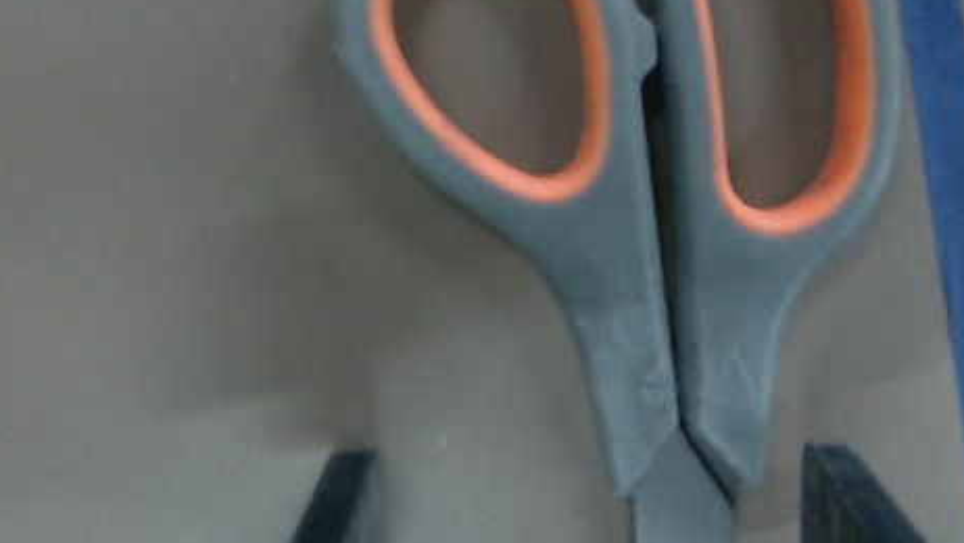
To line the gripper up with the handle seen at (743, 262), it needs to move 0.8 in right.
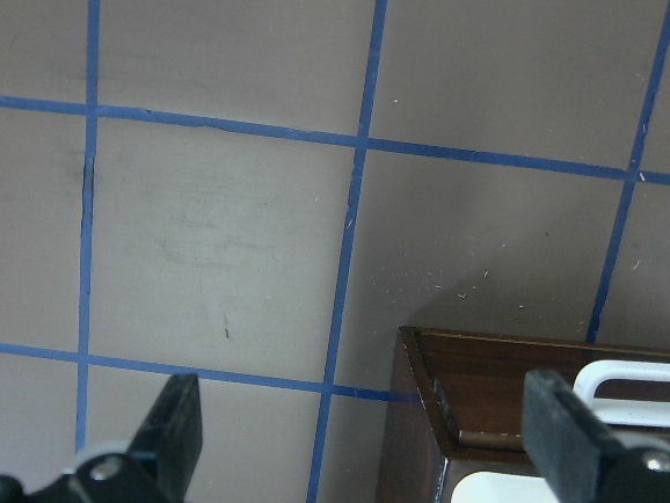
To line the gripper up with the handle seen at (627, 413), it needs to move 7.1 in right.
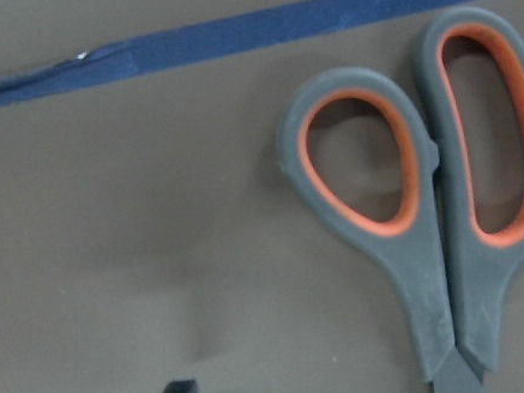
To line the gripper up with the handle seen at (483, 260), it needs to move 1.3 in right.
